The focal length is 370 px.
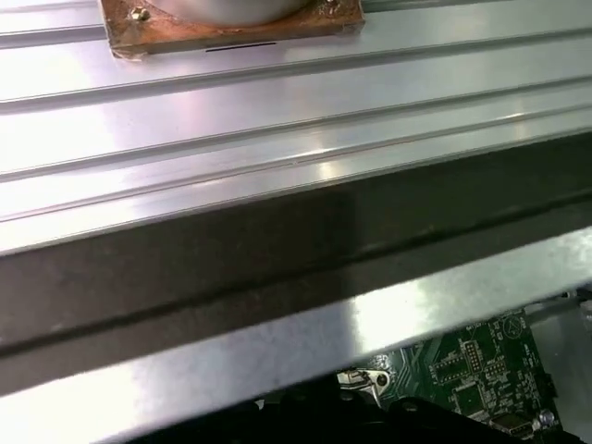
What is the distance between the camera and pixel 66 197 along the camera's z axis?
0.195m

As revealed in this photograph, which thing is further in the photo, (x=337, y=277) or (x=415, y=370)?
(x=415, y=370)

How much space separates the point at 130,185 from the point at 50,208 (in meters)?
0.042

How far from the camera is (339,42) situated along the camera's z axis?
241mm

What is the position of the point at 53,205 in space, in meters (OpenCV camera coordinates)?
(-0.128, -0.011, 0.193)

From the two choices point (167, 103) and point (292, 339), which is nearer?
point (292, 339)

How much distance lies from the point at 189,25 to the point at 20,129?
10.9 centimetres

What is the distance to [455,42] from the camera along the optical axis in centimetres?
25.9

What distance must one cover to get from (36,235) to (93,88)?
8.7 centimetres

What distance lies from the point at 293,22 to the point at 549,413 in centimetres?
27.2

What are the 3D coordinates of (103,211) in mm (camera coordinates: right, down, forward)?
(-103, -8, 197)

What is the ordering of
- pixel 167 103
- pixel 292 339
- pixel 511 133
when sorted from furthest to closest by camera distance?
pixel 511 133
pixel 167 103
pixel 292 339

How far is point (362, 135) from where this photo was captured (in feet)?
0.773

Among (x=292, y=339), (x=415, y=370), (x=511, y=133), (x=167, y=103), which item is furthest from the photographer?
(x=511, y=133)

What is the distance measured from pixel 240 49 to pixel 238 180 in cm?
8.4

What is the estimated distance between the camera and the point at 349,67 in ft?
0.789

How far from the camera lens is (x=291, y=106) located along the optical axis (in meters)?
0.228

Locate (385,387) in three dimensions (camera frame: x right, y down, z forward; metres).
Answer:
(0.047, 0.082, 0.186)

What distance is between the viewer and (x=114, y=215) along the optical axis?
0.197 meters

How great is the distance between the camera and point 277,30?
0.741 ft

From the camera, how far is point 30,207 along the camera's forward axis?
0.190 metres

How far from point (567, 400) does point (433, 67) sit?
0.753 feet
